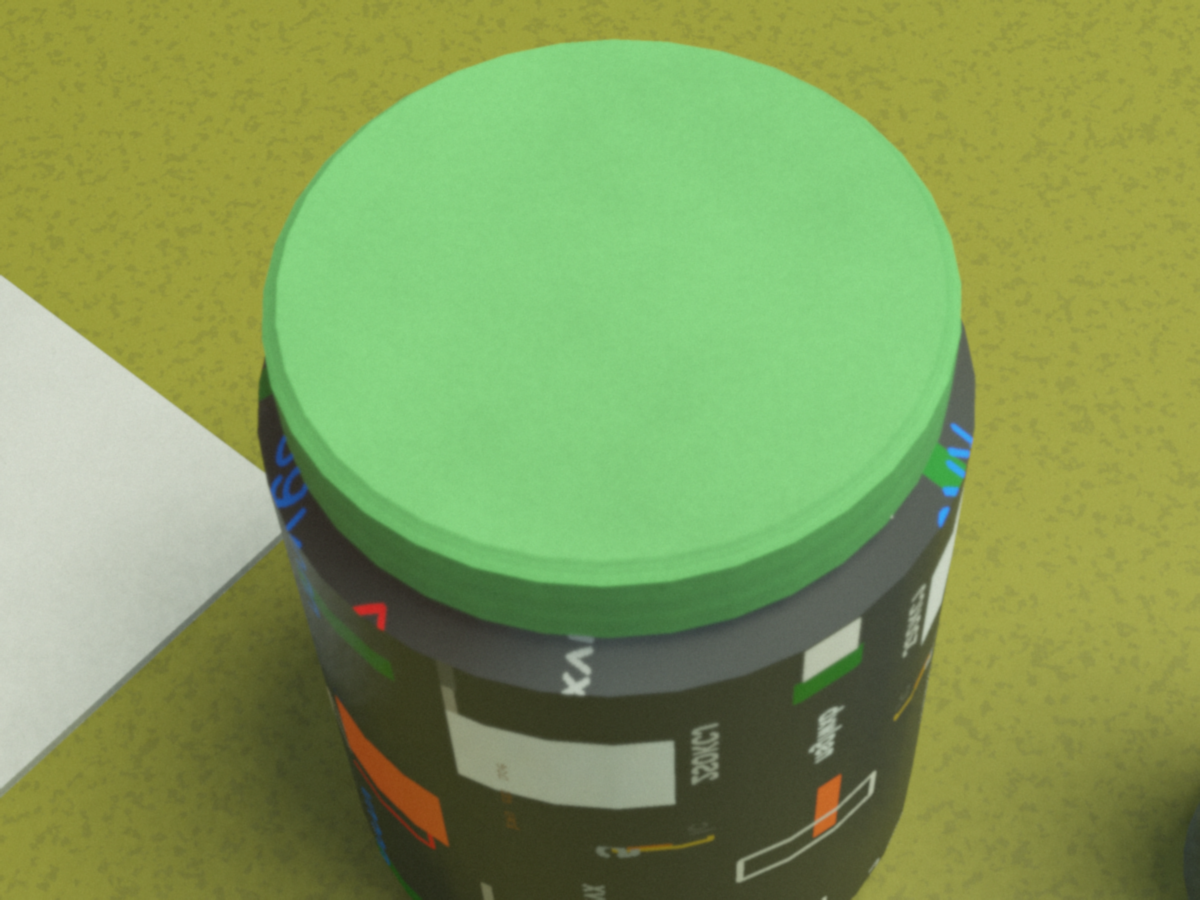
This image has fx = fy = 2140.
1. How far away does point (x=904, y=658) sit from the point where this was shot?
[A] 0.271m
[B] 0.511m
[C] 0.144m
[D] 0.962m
A
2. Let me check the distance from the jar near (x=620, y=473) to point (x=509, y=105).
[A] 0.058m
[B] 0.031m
A
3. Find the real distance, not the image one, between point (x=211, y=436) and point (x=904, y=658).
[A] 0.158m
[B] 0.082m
A
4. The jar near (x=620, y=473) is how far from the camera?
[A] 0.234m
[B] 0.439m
A
